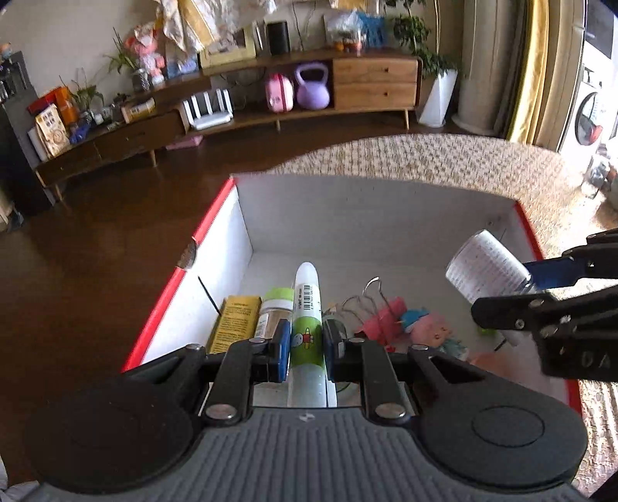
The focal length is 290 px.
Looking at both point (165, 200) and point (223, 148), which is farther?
point (223, 148)

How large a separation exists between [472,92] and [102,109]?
2394mm

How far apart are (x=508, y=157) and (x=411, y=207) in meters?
0.419

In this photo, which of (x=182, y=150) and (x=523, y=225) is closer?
(x=523, y=225)

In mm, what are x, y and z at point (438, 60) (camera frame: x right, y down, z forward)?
(760, -1133, 1256)

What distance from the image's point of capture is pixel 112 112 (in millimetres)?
1246

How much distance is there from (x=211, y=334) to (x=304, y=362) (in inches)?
5.81

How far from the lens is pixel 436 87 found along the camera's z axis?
4.512 ft

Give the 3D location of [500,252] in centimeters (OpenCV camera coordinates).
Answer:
(11.5, -0.3, 14.3)

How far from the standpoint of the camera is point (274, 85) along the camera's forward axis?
133.4 cm

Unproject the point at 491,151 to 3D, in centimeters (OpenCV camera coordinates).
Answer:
(38.7, -22.2, 48.7)

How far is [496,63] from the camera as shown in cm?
114.9

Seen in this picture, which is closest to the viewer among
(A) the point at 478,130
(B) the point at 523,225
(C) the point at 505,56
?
(B) the point at 523,225

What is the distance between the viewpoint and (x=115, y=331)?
868mm

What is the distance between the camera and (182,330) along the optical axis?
0.200 m

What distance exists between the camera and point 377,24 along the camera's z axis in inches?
51.12

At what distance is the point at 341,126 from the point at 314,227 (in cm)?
155.8

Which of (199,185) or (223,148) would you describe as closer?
(199,185)

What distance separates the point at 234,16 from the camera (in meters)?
1.148

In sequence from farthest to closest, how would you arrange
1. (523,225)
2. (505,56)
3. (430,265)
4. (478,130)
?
(478,130) → (505,56) → (430,265) → (523,225)

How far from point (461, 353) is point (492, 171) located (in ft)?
1.278

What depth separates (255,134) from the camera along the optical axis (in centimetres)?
165.9

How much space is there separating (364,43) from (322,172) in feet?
4.812
